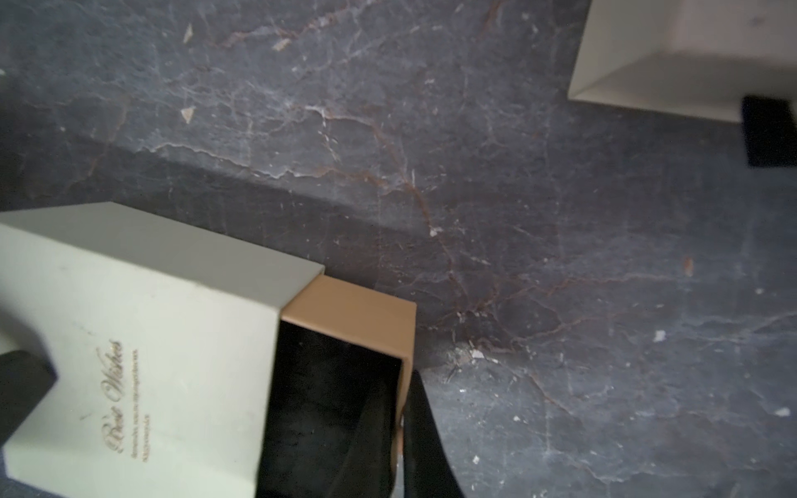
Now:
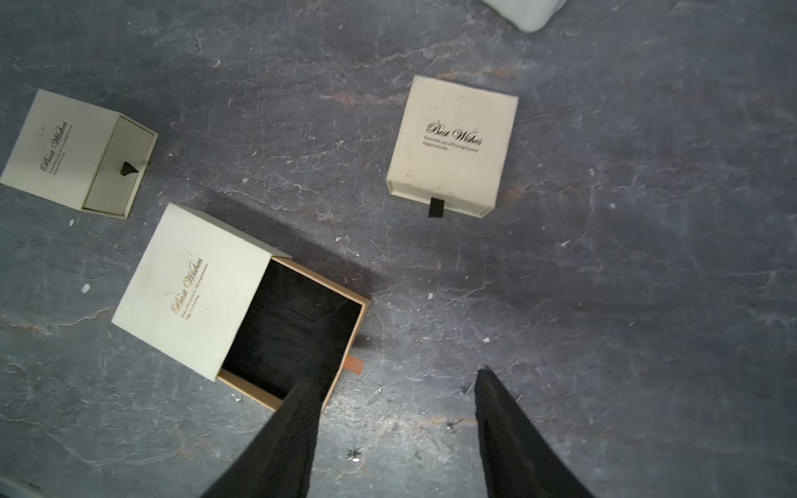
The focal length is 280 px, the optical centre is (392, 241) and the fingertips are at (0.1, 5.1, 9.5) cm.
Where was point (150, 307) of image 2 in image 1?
[64, 444]
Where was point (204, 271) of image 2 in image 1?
[136, 366]
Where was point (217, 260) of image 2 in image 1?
[153, 341]
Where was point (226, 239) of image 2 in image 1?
[151, 288]
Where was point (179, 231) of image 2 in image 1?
[38, 284]
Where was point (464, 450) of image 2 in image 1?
out of view
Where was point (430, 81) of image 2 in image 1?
out of view
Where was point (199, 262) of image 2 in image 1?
[117, 349]
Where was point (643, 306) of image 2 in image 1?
out of view
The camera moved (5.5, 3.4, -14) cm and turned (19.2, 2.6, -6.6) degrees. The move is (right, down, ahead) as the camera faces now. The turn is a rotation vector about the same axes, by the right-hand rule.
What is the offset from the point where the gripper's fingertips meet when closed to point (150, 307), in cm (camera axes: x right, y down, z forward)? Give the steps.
In image 1: (64, 444)
Lens distortion: small
Corrected for the turn = (64, 444) rotated by (-19.2, -2.6, 6.6) degrees = (-149, 600)
Shift in x = -149 - 150 = -299 px
Pixels from centre = -149 - 392 = -541 px
Depth = (focal length · move right - pixels from centre · move ahead) / shift = (280 · 5.5 - (-541) · (-14)) / (-299) = (1540 - 7574) / (-299) = -6034 / (-299) = 20.2 cm
Right of the camera ≈ -17.5 cm
Down from the camera ≈ 4.5 cm
Offset = (right, down, depth) - fingertips = (-17.5, 4.5, 20.2) - (0.1, 5.1, 9.5) = (-17.6, -0.6, 10.7) cm
Would closing now pinch that exact spot? no
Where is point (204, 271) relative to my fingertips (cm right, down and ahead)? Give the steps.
In image 1: (136, 366)
Lens distortion: small
Corrected for the turn = (136, 366) rotated by (-19.2, -2.6, 6.6) degrees = (23, 471)
Shift in y = 471 - 271 = 200 px
Pixels from centre = 471 - 241 = 230 px
Depth = (focal length · move down - pixels from centre · move ahead) / shift = (280 · 3.4 - 230 · (-14)) / 200 = (952 - (-3220)) / 200 = 4172 / 200 = 20.9 cm
Right of the camera = (x - centre x) · depth / focal length = (204 - 392) · 20.9 / 280 = -14.0 cm
Down from the camera = (y - centre y) · depth / focal length = (271 - 241) · 20.9 / 280 = 2.2 cm
Offset = (right, down, depth) - fingertips = (-14.0, 2.2, 20.9) - (0.1, 5.1, 9.5) = (-14.1, -2.9, 11.4) cm
Would closing now pinch that exact spot? no
